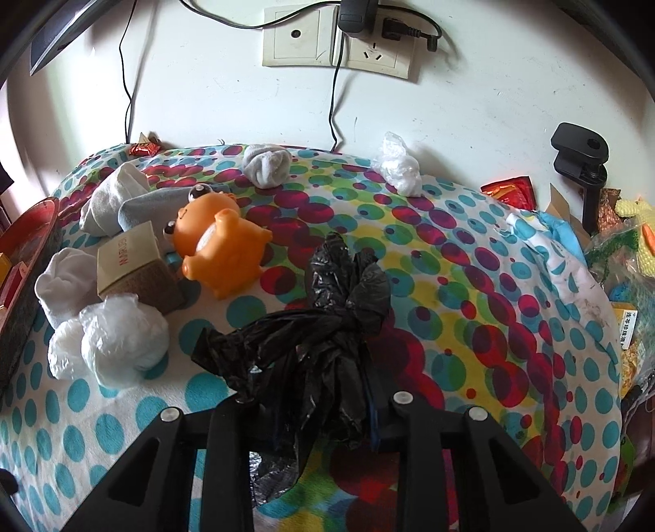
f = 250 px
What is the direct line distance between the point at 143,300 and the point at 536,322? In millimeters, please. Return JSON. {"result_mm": 274}
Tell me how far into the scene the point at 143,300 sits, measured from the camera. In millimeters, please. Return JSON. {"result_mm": 111}
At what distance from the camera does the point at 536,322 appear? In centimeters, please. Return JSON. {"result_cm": 14.8}
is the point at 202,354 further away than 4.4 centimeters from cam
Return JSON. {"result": true}
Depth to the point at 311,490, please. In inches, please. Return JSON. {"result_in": 3.4}
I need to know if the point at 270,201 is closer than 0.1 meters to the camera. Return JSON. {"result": false}
